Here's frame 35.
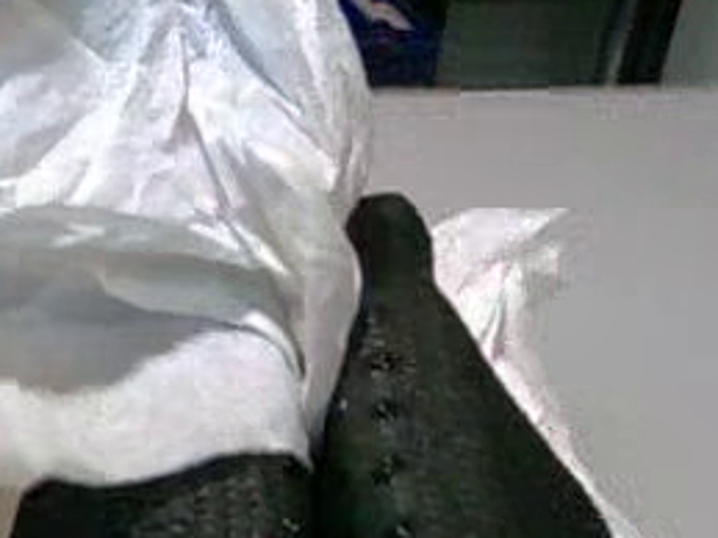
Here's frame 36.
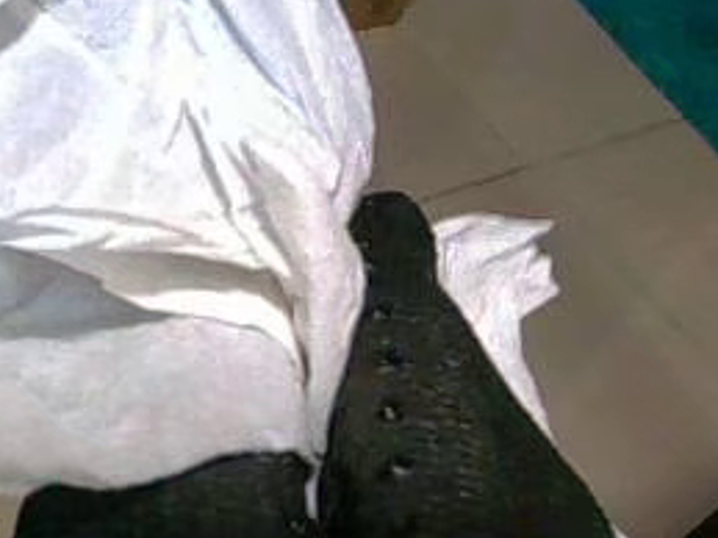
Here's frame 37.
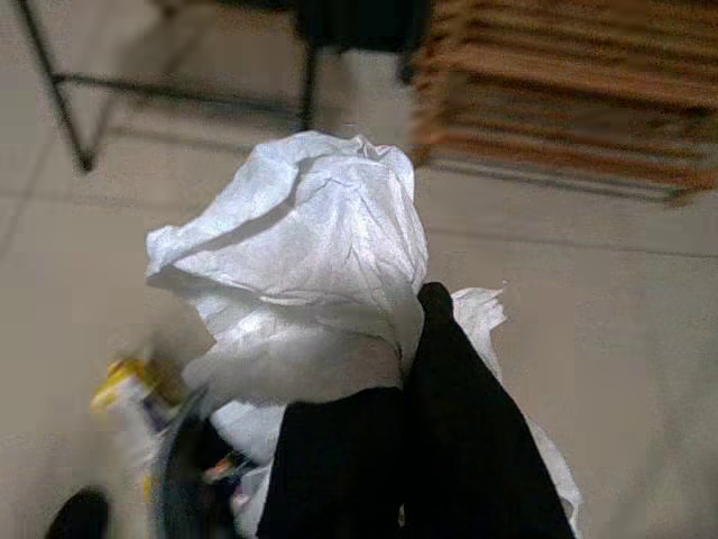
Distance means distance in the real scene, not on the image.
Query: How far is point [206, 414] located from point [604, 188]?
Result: Roughly 0.828 m.
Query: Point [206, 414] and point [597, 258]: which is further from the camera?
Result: Point [597, 258].
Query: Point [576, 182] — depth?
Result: Roughly 0.889 m.
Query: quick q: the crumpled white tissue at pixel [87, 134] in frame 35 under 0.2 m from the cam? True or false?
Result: True.
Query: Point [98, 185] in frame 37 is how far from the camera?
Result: Roughly 0.778 m.
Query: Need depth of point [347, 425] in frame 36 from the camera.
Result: Roughly 0.067 m.
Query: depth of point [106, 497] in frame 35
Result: Roughly 0.063 m.
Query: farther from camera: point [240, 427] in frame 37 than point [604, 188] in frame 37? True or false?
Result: False.
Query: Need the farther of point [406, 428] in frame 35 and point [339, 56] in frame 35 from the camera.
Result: Point [339, 56] in frame 35.
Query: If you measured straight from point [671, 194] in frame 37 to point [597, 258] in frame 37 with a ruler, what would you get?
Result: Roughly 0.239 m.
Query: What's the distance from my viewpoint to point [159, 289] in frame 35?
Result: Roughly 0.071 m.
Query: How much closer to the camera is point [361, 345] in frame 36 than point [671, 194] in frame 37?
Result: 0.830 m.
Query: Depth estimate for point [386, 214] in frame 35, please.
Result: Roughly 0.100 m.
